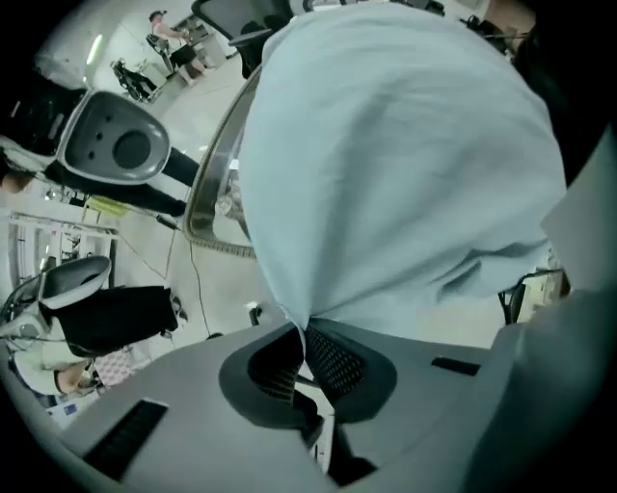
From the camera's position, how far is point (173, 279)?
1.026m

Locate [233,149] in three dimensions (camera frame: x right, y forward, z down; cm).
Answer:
(-13.2, 22.3, -17.9)

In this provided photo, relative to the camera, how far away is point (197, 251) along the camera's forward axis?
3.290ft

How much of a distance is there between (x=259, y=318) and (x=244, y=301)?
152mm

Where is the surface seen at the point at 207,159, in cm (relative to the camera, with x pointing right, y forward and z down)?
(-18.4, 22.0, -16.5)

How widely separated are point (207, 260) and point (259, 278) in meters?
0.463

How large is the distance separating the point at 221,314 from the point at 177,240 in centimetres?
76.7

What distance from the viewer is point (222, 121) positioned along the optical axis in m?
0.223

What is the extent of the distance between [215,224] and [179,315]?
1388 millimetres

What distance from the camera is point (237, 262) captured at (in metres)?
0.937

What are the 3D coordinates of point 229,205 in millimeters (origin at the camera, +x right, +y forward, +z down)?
(-118, 208, -64)

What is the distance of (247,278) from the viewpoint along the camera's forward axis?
91.6 cm

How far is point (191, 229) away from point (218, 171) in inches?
4.41

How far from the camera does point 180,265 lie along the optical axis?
102.1 cm

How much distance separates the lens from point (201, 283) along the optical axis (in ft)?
3.186

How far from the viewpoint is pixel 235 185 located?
0.707 ft

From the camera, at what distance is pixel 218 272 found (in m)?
0.955

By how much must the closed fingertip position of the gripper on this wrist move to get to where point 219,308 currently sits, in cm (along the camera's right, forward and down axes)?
(-63.9, 82.0, 40.5)

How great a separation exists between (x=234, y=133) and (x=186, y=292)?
130.2cm

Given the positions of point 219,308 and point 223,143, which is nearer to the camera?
point 223,143

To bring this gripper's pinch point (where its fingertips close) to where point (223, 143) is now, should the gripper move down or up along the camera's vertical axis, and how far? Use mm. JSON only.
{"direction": "up", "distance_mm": 252}
